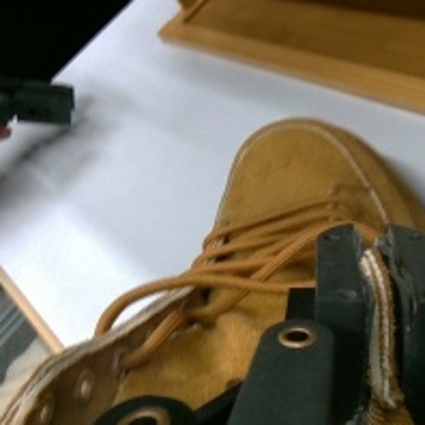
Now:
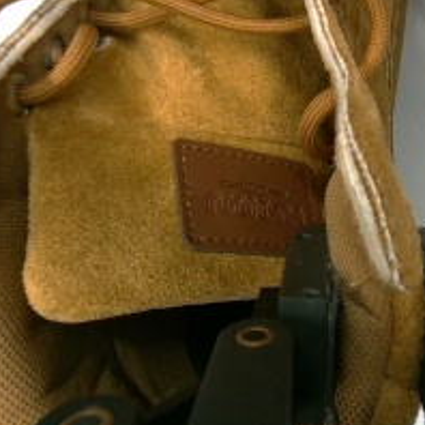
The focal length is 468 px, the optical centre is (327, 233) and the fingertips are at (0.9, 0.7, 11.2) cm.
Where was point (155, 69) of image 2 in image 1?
[225, 338]
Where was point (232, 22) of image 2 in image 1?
[284, 286]
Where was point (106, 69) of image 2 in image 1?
[190, 345]
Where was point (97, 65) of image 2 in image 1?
[183, 343]
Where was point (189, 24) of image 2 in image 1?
[254, 304]
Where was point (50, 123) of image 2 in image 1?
[138, 380]
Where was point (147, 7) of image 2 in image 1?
[224, 295]
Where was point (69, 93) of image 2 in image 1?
[157, 359]
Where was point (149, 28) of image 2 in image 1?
[224, 313]
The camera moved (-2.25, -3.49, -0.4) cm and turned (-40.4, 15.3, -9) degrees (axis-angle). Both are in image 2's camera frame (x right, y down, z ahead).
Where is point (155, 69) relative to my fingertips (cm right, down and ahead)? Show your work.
In image 1: (225, 338)
Lens distortion: small
With the camera's turn undone = (225, 338) rotated by (40.4, -15.3, 9) degrees = (66, -58)
Shift in y = -58 − 69 = -127 px
Pixels from centre = -58 − 233 = -291 px
Depth = (focal length × move down − pixels from centre × move ahead) ÷ shift = (468 × (-3.49) − (-291) × (-0.4)) ÷ (-127) = (-1633.32 − 116.4) ÷ (-127) = -1749.72 ÷ (-127) = 13.8 cm
Right of the camera = (x − centre x) × depth ÷ focal length = (155 − 327) × 13.8 ÷ 468 = -5.1 cm
Down from the camera = (y − centre y) × depth ÷ focal length = (69 − 233) × 13.8 ÷ 468 = -4.8 cm
Offset = (right, down, depth) − fingertips = (-5.1, -4.8, 13.8) − (0.9, 0.7, 11.2) = (-6.0, -5.5, 2.6) cm
Between the fingers? no
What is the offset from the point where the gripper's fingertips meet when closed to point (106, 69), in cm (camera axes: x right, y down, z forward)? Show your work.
In image 1: (190, 345)
Lens distortion: small
With the camera's turn undone = (190, 345) rotated by (40.4, -15.3, 9) degrees = (17, -59)
Shift in y = -59 − 69 = -128 px
Pixels from centre = -59 − 233 = -292 px
Depth = (focal length × move down − pixels from centre × move ahead) ÷ shift = (468 × (-3.49) − (-292) × (-0.4)) ÷ (-128) = (-1633.32 − 116.8) ÷ (-128) = -1750.12 ÷ (-128) = 13.7 cm
Right of the camera = (x − centre x) × depth ÷ focal length = (106 − 327) × 13.7 ÷ 468 = -6.5 cm
Down from the camera = (y − centre y) × depth ÷ focal length = (69 − 233) × 13.7 ÷ 468 = -4.8 cm
Offset = (right, down, depth) − fingertips = (-6.5, -4.8, 13.7) − (0.9, 0.7, 11.2) = (-7.4, -5.5, 2.5) cm
Between the fingers? no
